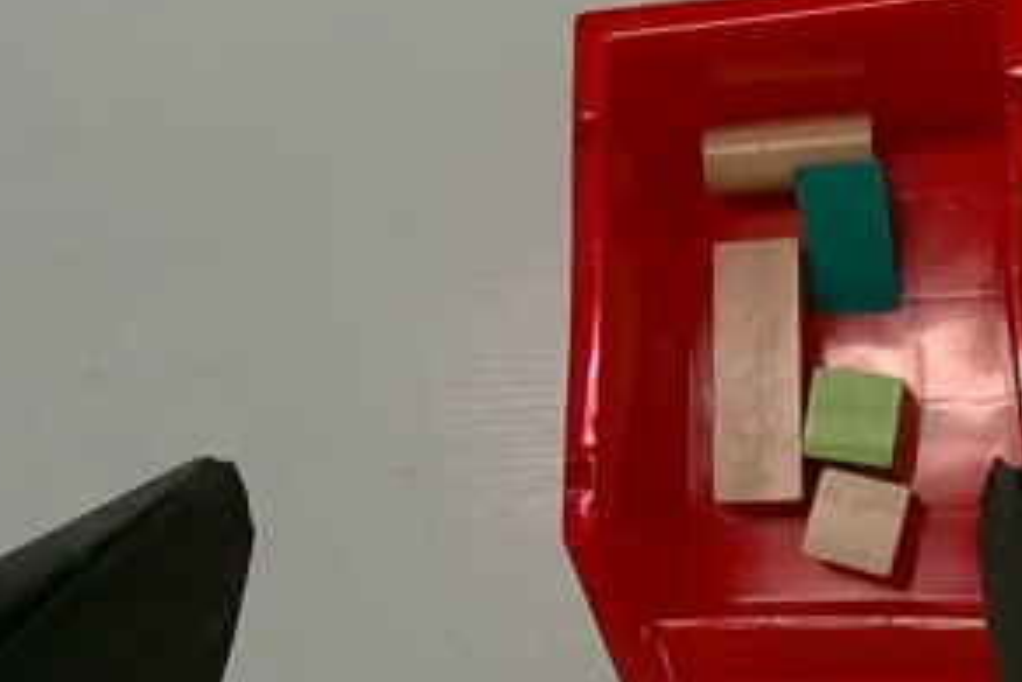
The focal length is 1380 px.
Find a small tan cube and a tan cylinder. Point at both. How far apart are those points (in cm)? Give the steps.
Small tan cube: pixel (862, 522), depth ≈ 36.9 cm
Tan cylinder: pixel (789, 152), depth ≈ 39.5 cm
Difference across the image ≈ 10.5 cm
Depth difference = 39.5 - 36.9 = 2.6 cm
Total distance = √(difference across the image² + depth difference²) = √(10.5² + 2.6²) = 10.8 cm
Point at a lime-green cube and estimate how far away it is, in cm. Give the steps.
Position in the image: (855, 421)
Edges: (805, 412), (906, 426)
Apparent span = √((906 - 805)² + (426 - 412)²) = 102 px
Actual span ≈ 2.7 cm
Depth = focal length · actual span / apparent span = 1380 · 2.7 / 102 = 36.5 cm
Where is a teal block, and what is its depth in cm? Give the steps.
Position in the image: (848, 236)
Edges: (804, 243), (894, 233)
Apparent span = √((894 - 804)² + (243 - 233)²) = 91 px
Actual span ≈ 2.6 cm
Depth = focal length · actual span / apparent span = 1380 · 2.6 / 91 = 39.4 cm
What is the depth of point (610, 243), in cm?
35.7
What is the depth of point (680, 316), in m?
0.401
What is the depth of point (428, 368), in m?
0.443
